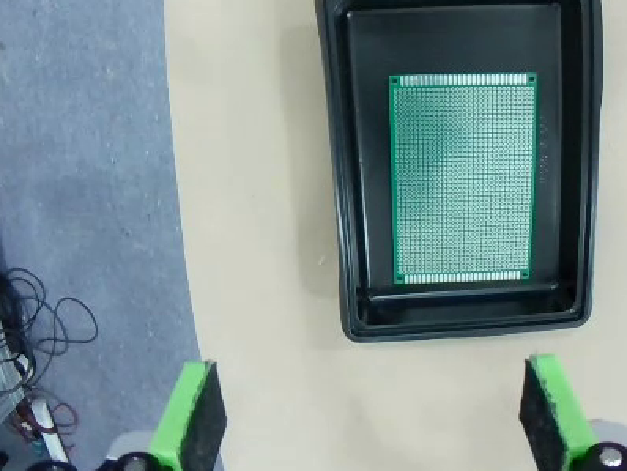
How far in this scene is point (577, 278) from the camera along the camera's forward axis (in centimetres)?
28.9

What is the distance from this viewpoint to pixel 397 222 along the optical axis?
315 mm

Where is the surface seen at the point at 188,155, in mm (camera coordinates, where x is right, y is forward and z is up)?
(-72, 319, 45)

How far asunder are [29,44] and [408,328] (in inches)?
48.67

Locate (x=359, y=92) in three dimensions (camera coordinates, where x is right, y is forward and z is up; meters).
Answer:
(0.024, 0.291, 0.075)

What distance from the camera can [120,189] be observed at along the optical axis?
50.48 inches

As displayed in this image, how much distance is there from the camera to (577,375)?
34.0cm

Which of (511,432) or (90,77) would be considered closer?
(511,432)

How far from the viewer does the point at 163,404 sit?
151.0 centimetres

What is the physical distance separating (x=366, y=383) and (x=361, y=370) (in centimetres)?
1.0

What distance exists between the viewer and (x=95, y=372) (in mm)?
1511

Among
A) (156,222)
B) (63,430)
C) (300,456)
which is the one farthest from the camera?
(63,430)

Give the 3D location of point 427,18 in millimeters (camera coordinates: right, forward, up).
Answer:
(57, 273, 111)

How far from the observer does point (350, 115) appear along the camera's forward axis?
0.288 meters

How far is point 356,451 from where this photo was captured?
1.251 feet

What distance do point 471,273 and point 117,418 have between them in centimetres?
151.0

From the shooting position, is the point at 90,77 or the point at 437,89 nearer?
the point at 437,89

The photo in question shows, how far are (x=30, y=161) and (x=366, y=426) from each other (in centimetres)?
121.8

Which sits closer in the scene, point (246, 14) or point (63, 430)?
point (246, 14)

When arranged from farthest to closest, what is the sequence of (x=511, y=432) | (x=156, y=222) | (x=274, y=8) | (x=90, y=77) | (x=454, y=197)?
(x=156, y=222) > (x=90, y=77) > (x=511, y=432) > (x=454, y=197) > (x=274, y=8)

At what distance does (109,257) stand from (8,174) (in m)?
0.347

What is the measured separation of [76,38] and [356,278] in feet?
3.682

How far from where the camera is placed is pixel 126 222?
1313 mm
